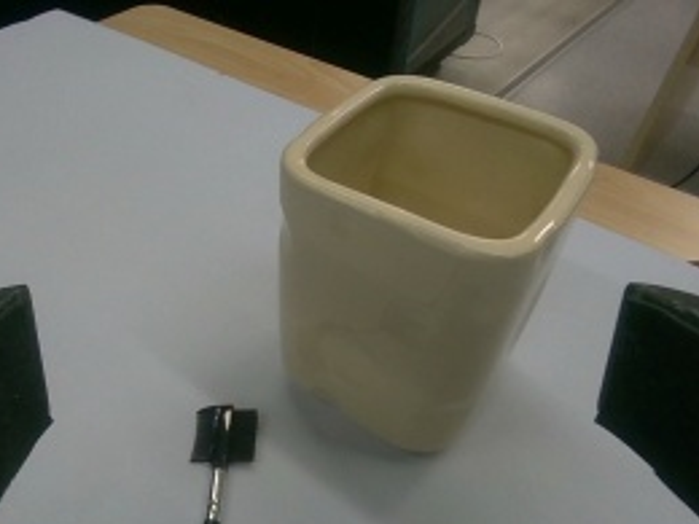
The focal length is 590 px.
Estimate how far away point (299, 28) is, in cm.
147.1
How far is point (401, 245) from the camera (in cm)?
15.8
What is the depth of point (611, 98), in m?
1.826
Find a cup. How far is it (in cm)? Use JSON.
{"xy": [426, 270], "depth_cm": 15.9}
